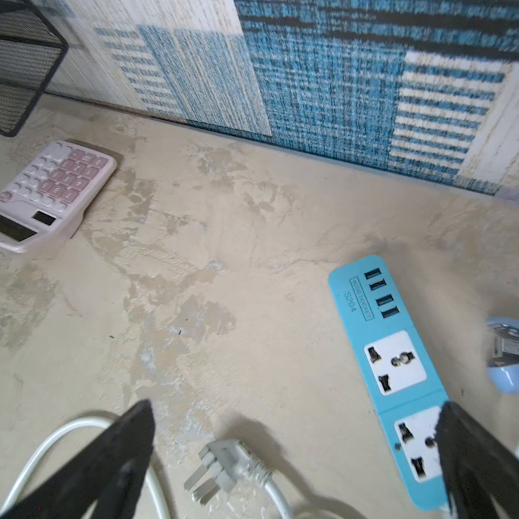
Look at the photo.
Quick one: the blue power strip or the pink calculator, which is farther out from the camera?

pink calculator

is the blue power strip thinner than 4.6 inches across

yep

